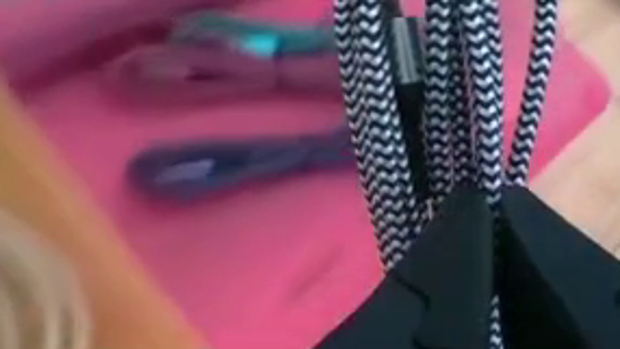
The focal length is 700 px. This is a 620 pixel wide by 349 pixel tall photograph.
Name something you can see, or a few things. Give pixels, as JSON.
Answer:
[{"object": "braided cable", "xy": [436, 31]}]

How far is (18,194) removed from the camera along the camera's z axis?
0.951ft

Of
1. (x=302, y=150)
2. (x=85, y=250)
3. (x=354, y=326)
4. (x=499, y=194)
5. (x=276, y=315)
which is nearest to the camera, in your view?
(x=354, y=326)

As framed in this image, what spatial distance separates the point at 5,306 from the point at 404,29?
21.8 centimetres

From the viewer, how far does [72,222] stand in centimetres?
25.7

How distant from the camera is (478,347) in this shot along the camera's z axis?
62 millimetres

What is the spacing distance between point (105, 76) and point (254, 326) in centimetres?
13.6

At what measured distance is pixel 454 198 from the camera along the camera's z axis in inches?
3.91

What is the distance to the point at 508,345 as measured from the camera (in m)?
0.090

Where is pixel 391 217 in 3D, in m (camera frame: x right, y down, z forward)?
(0.013, 0.007, 0.112)

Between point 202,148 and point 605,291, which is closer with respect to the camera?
point 605,291

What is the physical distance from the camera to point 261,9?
397mm

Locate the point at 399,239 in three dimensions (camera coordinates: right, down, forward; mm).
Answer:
(14, 10, 112)

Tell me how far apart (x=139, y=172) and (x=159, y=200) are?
0.052 ft

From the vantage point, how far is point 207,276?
0.322 m

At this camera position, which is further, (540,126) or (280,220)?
(540,126)

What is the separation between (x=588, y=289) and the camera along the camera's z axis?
0.227 feet

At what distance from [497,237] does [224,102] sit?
288 mm
